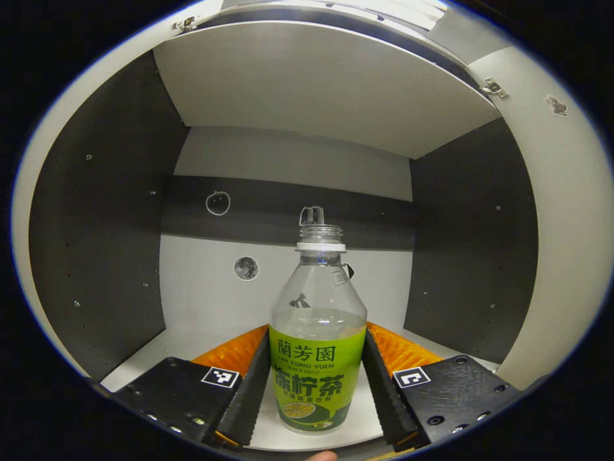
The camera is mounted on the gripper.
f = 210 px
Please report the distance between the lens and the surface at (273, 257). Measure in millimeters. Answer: 321
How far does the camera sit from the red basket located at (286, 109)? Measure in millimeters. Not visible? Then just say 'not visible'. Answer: not visible
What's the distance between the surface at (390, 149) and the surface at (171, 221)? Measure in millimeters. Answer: 428
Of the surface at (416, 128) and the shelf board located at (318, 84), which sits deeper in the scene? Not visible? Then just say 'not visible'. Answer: surface at (416, 128)
